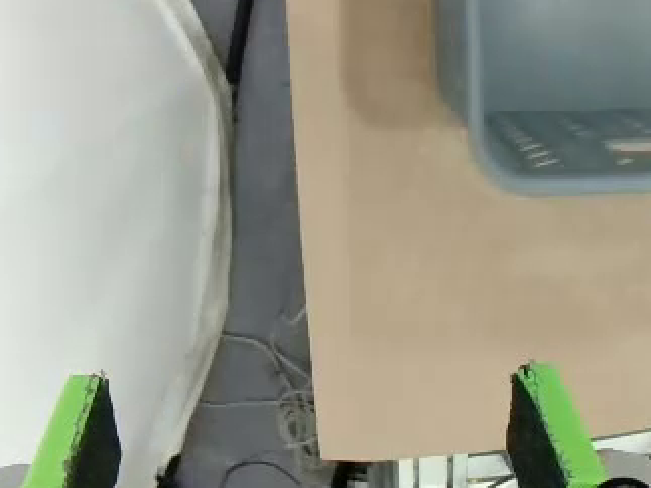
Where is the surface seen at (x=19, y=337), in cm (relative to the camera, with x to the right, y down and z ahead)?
(-24.9, 8.0, 55.9)

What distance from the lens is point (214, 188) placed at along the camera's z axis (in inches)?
48.01

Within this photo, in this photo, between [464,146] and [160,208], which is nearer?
[464,146]

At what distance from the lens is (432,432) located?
0.432 metres

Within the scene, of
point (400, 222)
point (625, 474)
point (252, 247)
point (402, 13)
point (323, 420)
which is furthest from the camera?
point (252, 247)

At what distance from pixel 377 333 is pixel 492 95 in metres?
0.146

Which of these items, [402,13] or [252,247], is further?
[252,247]

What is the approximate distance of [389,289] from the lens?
40.2cm

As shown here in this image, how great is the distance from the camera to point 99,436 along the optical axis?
128mm

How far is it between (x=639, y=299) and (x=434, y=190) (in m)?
0.146

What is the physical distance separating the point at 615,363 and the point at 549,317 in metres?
0.059

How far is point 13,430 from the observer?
21.71 inches

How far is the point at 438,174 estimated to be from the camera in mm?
382

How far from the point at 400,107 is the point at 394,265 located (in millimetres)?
86

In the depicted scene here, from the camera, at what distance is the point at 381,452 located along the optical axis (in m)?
0.436

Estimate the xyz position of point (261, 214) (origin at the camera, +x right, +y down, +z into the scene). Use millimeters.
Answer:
(-117, -52, 1320)

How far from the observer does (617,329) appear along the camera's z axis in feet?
1.359

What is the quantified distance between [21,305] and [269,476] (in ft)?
3.326

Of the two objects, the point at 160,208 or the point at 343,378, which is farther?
the point at 160,208

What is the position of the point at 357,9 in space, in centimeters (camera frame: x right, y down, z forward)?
(1.6, -11.8, 35.4)

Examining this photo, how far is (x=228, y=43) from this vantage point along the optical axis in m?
1.243

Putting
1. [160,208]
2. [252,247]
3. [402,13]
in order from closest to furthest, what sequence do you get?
[402,13], [160,208], [252,247]

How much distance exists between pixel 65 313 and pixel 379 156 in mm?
406
